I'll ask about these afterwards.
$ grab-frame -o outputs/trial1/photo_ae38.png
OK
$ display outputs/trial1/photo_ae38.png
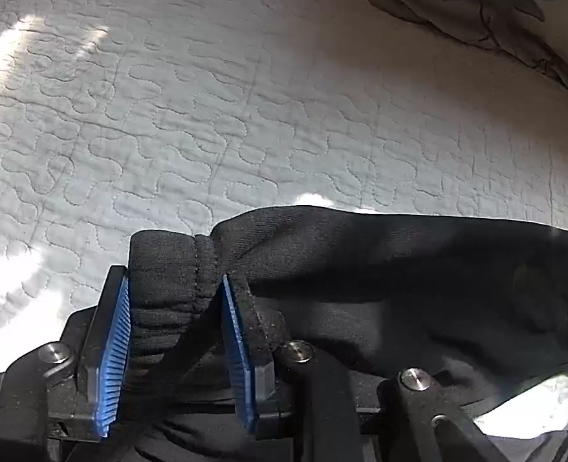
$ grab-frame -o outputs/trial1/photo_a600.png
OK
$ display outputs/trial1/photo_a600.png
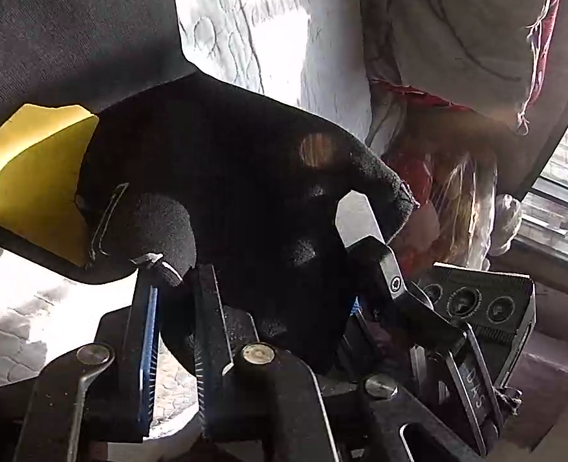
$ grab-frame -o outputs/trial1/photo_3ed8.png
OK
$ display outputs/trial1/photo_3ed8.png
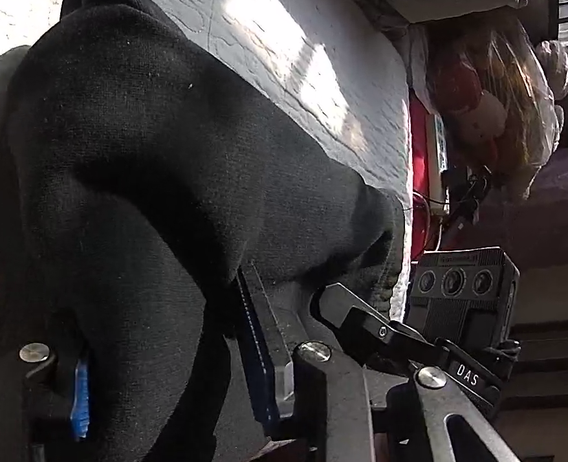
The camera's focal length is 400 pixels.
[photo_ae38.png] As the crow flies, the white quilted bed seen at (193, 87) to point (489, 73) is 0.280 m.
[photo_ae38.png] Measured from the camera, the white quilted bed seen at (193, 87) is 0.264 m away.
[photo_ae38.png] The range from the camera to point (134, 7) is 0.267 m.
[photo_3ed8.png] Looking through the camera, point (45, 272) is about 0.092 m away.
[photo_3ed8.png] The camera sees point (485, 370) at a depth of 0.200 m.
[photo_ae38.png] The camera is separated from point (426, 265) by 0.207 m.
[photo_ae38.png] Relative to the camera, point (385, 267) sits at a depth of 0.197 m.
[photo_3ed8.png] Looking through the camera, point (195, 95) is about 0.113 m away.
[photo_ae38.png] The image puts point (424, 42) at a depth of 0.318 m.
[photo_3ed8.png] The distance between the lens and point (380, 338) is 0.198 m.
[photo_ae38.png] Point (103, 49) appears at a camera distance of 0.256 m.
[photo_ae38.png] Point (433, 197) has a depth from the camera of 0.287 m.
